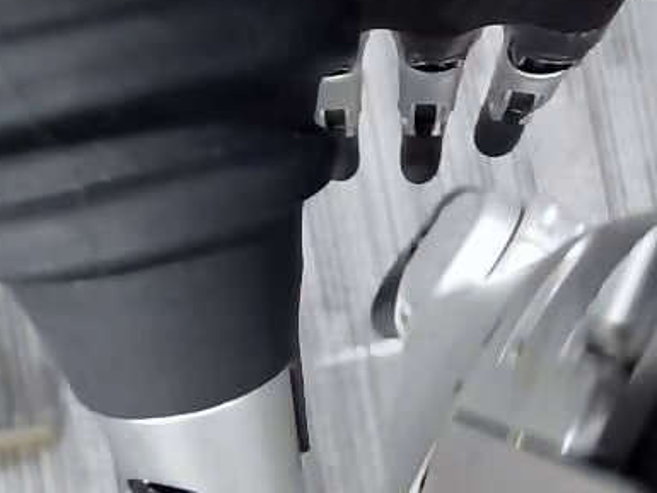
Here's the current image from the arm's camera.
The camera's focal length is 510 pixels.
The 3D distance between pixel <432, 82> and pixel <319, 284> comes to 46.3 centimetres.
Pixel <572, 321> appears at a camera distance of 9.3 centimetres.
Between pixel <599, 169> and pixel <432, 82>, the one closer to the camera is pixel <432, 82>.
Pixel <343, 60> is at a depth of 6.3 centimetres.
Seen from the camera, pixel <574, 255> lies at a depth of 10.0 centimetres.
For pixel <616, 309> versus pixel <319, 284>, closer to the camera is pixel <616, 309>.
